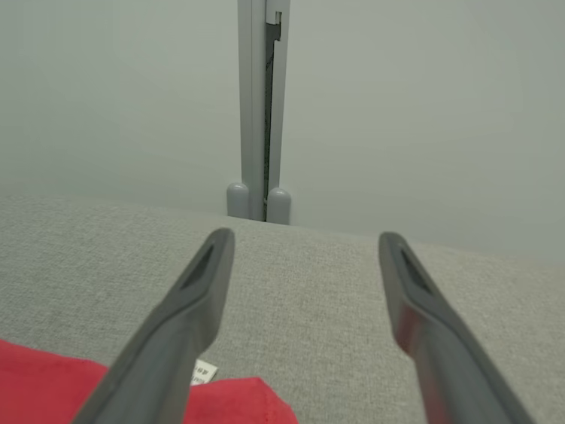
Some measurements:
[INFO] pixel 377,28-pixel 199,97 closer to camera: pixel 377,28
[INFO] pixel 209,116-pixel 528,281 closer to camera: pixel 528,281
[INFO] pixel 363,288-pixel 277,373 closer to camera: pixel 277,373
